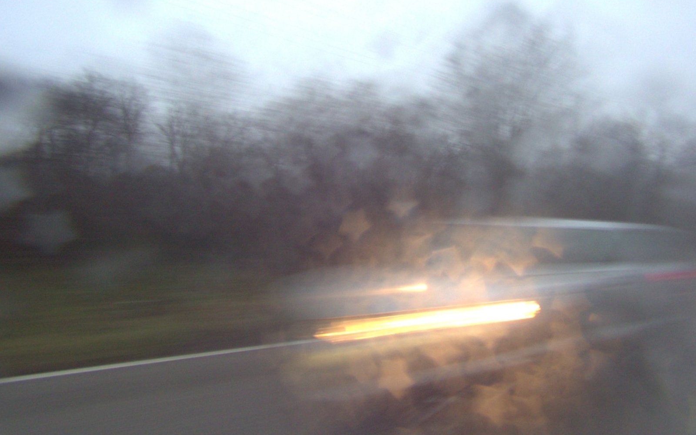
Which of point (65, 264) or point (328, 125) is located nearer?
point (65, 264)

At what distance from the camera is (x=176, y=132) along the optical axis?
31.0 feet

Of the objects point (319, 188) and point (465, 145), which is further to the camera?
point (465, 145)

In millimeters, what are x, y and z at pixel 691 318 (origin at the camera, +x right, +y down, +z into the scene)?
(4027, 1131, 4965)

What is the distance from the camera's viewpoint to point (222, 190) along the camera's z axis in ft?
31.6

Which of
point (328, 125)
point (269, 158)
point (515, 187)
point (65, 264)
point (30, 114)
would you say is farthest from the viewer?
point (515, 187)

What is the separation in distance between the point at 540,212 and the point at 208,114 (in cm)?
1218

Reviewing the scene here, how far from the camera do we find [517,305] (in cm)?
412

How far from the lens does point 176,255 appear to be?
8.82 meters

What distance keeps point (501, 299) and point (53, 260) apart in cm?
761

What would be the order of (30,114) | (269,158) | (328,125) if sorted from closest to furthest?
(30,114)
(269,158)
(328,125)

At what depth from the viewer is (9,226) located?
7592mm

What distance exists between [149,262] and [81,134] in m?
2.82

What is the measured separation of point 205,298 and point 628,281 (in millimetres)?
6575

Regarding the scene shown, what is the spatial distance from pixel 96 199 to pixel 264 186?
389cm

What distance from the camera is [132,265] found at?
27.0ft

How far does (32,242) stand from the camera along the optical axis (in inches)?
316

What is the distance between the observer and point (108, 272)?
7.85m

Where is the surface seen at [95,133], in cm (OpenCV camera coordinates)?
(-499, -159, 853)

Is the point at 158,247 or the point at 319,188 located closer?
the point at 158,247

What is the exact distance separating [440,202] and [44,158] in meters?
9.78

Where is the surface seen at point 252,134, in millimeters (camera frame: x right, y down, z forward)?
(-2318, -1938, 10501)

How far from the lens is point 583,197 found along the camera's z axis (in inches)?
679
